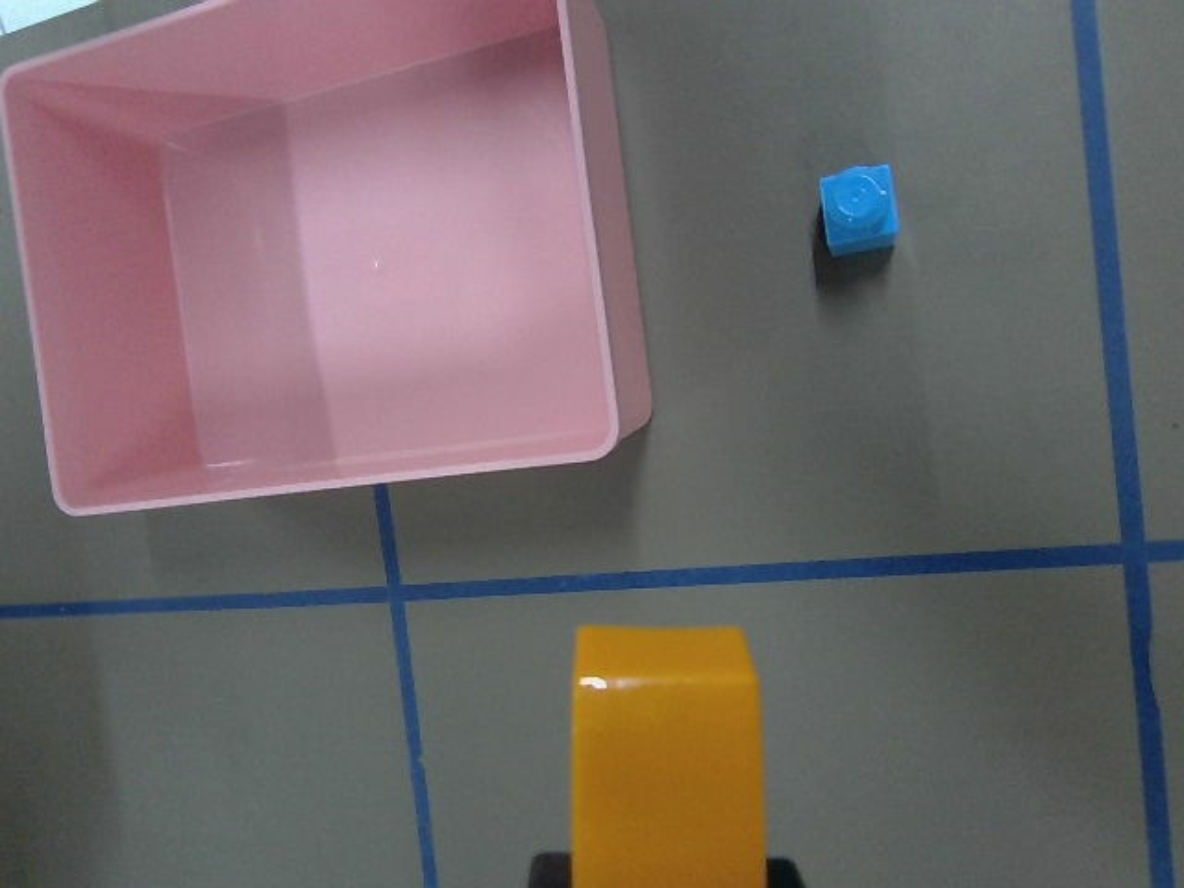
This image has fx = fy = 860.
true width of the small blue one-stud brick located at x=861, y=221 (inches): 1.3
